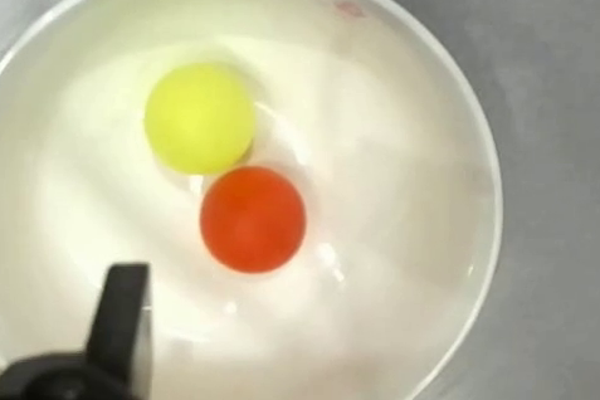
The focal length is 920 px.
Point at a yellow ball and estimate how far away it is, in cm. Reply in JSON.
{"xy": [200, 120], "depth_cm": 31.6}
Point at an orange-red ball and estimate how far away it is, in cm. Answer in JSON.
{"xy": [253, 218], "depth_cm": 32.8}
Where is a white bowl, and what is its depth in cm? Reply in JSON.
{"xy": [401, 198], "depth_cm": 33.3}
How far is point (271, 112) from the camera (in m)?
0.345
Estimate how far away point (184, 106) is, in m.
0.318
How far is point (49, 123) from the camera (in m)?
0.330
